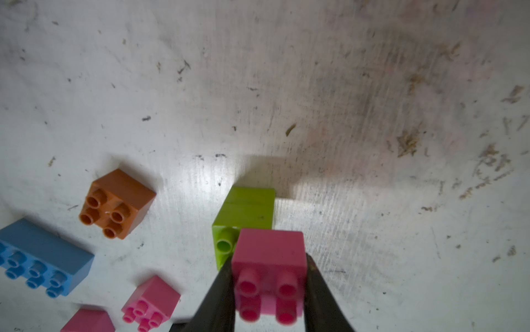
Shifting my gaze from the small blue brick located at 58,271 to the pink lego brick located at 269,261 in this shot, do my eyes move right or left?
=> Right
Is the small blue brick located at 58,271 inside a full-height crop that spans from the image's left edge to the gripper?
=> Yes
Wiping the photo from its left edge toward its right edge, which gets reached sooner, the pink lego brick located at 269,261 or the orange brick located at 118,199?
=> The orange brick
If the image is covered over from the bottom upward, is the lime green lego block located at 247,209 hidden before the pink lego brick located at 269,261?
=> No
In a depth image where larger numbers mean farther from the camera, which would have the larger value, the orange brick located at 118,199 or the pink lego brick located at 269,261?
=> The orange brick
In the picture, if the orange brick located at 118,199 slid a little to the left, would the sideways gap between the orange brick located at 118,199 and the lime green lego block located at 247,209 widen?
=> Yes
